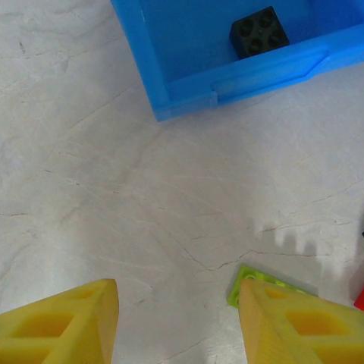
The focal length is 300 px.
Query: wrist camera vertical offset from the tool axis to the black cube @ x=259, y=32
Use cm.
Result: 7.7 up
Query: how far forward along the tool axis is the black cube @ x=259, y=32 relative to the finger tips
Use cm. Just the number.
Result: 17.3
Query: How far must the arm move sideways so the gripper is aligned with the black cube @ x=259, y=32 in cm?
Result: 6.1 to the right
